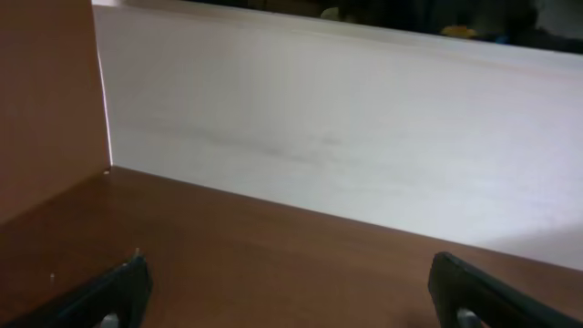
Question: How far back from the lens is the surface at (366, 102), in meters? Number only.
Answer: 0.560

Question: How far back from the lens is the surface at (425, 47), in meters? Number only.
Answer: 0.507

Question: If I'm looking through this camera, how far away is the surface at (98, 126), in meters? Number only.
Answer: 0.669

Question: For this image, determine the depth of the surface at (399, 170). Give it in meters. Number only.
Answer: 0.597

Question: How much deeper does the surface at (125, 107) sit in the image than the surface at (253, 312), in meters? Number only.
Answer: 0.252

